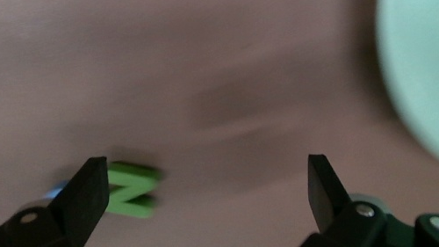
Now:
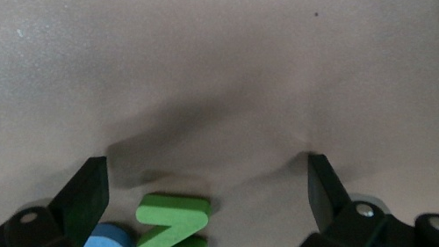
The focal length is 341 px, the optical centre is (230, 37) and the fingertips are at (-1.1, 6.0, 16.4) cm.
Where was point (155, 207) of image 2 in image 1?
[118, 172]
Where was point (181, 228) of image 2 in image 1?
[134, 188]
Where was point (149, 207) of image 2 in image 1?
[114, 171]
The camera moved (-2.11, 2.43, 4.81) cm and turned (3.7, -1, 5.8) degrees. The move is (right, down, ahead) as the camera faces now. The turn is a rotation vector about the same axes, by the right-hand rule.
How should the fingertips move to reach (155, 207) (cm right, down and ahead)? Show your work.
Same point in image 1: (118, 172)
Lens distortion: small
With the camera's turn undone = (118, 172) rotated by (-3.7, 1, -5.8) degrees = (137, 208)
Disparity in x = 137 - 155 = -18 px
Pixels from centre = 137 - 230 = -93 px
Depth = (focal length * move right - pixels from centre * move ahead) / disparity = (341 * (-2.11) - (-93) * 4.81) / (-18) = (-719.51 - (-447.33)) / (-18) = -272.18 / (-18) = 15.1 cm
Right of the camera = (x - centre x) * depth / focal length = (155 - 230) * 15.1 / 341 = -3.3 cm
Down from the camera = (y - centre y) * depth / focal length = (207 - 37) * 15.1 / 341 = 7.5 cm
From the fingertips = (right, down, depth) - fingertips = (-3.3, 7.5, 15.1) - (-1.1, 6.0, 16.4) = (-2.2, 1.5, -1.3) cm
If I closed now, would that point be between the fingertips? maybe
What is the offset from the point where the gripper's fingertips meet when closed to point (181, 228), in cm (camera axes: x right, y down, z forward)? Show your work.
Same point in image 1: (134, 188)
Lens distortion: small
With the camera's turn undone = (134, 188) rotated by (-3.7, 1, -5.8) degrees = (155, 223)
Disparity in x = 155 - 181 = -26 px
Pixels from centre = 155 - 230 = -75 px
Depth = (focal length * move right - pixels from centre * move ahead) / disparity = (341 * (-2.11) - (-75) * 4.81) / (-26) = (-719.51 - (-360.75)) / (-26) = -358.76 / (-26) = 13.8 cm
Right of the camera = (x - centre x) * depth / focal length = (181 - 230) * 13.8 / 341 = -2.0 cm
Down from the camera = (y - centre y) * depth / focal length = (228 - 37) * 13.8 / 341 = 7.7 cm
From the fingertips = (right, down, depth) - fingertips = (-2.0, 7.7, 13.8) - (-1.1, 6.0, 16.4) = (-0.9, 1.7, -2.6) cm
If I closed now, would that point be between the fingertips? maybe
